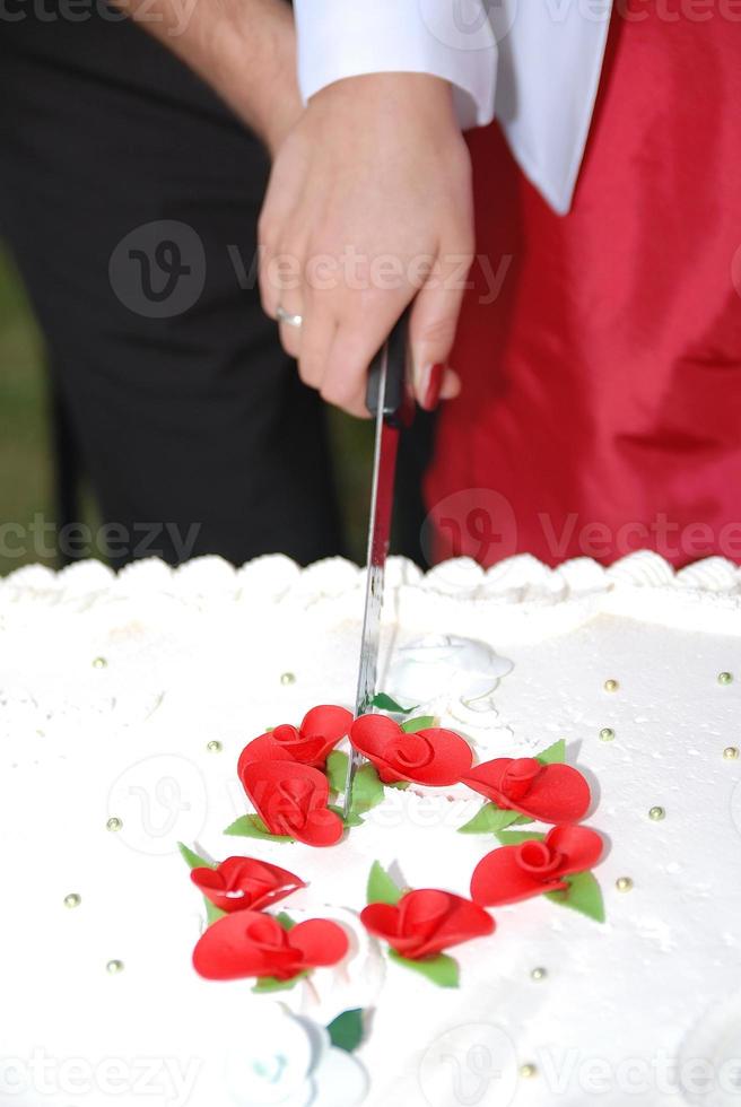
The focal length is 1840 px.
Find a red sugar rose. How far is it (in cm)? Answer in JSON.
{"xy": [267, 947], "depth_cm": 51.2}
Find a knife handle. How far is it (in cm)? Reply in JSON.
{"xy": [393, 377], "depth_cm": 65.2}
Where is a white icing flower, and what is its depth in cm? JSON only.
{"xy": [445, 670], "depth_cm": 62.4}
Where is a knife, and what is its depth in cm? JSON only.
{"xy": [383, 490], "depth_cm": 62.5}
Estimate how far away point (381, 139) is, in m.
0.64
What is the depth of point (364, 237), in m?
0.65
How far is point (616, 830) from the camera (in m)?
0.56
